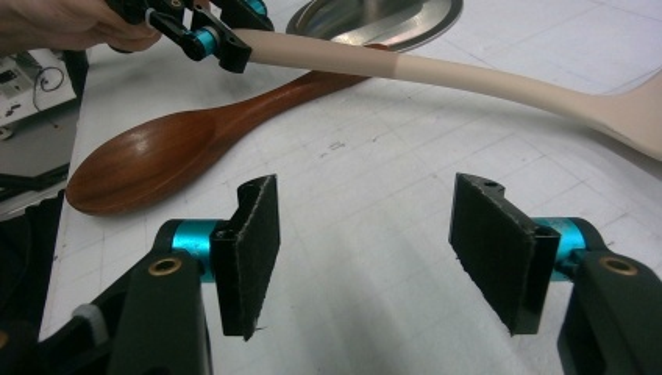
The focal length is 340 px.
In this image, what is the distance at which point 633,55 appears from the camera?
0.615ft

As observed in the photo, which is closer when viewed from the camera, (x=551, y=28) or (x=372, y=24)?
(x=551, y=28)

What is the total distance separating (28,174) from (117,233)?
1677mm

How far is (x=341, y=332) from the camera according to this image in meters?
0.124

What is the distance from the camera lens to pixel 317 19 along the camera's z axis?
297 mm

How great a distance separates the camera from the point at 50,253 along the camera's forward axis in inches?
11.42

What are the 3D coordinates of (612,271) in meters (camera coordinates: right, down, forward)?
(0.052, 0.016, 0.062)

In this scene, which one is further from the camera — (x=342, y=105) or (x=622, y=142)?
(x=342, y=105)

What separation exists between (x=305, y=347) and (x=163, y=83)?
0.829 ft

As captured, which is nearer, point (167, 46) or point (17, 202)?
point (167, 46)

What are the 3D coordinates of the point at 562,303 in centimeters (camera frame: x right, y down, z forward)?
(7.4, 3.8, 10.8)

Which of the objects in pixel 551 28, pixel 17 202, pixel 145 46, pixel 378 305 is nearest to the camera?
pixel 378 305

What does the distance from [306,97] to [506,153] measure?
0.121m

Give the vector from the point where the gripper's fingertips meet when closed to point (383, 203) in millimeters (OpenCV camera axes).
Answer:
(15, 2, 45)

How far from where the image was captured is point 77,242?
18.1 centimetres

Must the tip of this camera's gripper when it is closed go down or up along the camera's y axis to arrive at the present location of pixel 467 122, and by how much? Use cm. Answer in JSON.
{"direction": "up", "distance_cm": 4.0}

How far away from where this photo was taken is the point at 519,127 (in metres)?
0.170

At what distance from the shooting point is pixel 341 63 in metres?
0.194

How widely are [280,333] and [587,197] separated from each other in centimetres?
13.4

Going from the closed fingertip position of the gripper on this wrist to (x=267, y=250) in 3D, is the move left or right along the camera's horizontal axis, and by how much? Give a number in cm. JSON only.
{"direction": "left", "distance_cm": 2.5}

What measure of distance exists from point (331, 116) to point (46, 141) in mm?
1884

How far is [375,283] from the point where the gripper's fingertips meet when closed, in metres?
0.039

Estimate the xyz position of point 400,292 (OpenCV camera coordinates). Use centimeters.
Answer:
(2.6, 4.0, 12.8)

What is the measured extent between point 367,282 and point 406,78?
0.370 ft

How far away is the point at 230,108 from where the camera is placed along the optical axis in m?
0.210

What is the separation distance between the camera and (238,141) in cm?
21.0

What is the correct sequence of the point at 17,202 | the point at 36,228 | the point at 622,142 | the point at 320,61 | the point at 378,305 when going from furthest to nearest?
the point at 17,202 > the point at 36,228 > the point at 320,61 > the point at 622,142 > the point at 378,305
